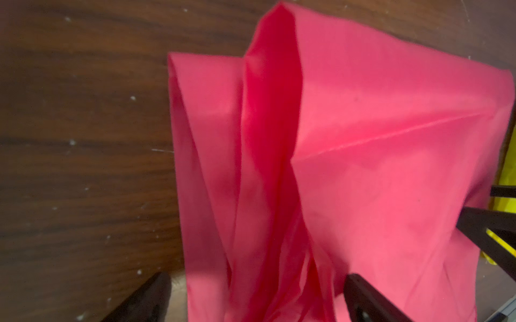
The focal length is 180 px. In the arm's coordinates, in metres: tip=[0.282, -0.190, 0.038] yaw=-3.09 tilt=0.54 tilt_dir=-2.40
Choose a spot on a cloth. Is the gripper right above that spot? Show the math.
Cloth: pixel (369, 99)
Where the gripper would land: (254, 268)
Gap right in the image: about 0.037 m
Gap up in the image: about 0.080 m
Image right, in the arm's axes = (cos(yaw), sin(yaw)) = (cos(-3.09), sin(-3.09)) = (-0.999, -0.052)
Image up, in the arm's axes = (-sin(yaw), cos(yaw)) = (0.052, -0.999)
Move = gap right * image right + gap up * image up = 0.037 * (-0.999, -0.052) + 0.080 * (0.052, -0.999) = (-0.033, -0.082) m
New position = tip + move = (0.282, -0.190) + (-0.033, -0.082) = (0.249, -0.272) m
Length of the move = sqrt((-0.033)^2 + (-0.082)^2) = 0.088 m
Lined up (within 0.02 m)? 0.088 >= 0.02, so no
